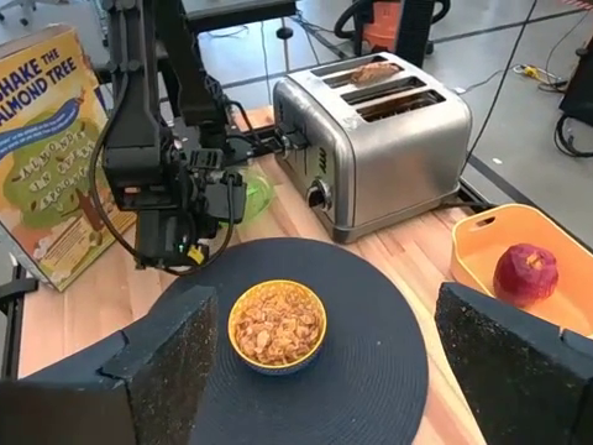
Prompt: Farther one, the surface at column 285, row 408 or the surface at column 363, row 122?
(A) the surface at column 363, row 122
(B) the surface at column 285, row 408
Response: A

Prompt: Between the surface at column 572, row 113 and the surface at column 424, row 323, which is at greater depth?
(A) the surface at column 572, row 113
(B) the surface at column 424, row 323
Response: A

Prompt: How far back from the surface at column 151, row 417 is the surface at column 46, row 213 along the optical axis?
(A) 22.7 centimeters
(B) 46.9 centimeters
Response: B

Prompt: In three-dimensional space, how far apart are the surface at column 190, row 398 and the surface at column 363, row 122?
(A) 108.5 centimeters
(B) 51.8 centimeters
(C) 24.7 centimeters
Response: B

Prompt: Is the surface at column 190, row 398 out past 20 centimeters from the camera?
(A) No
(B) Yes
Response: A

